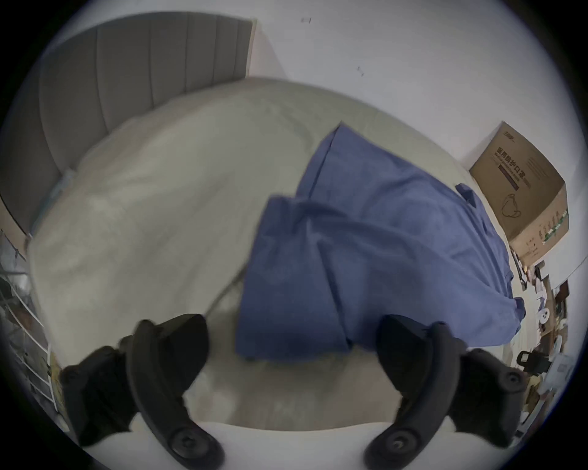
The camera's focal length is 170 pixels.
Could you estimate how far the spot at pixel x=240, y=164 is from the camera?
Answer:
19.6cm.
What depth does the camera see the spot at pixel x=274, y=343 at?
Answer:
9.7cm.
What's the z-distance of the spot at pixel x=435, y=184 from the camera?
Answer:
29.0cm.
Compute the depth of the spot at pixel x=263, y=157 in camera coordinates.
Answer:
21.1cm.
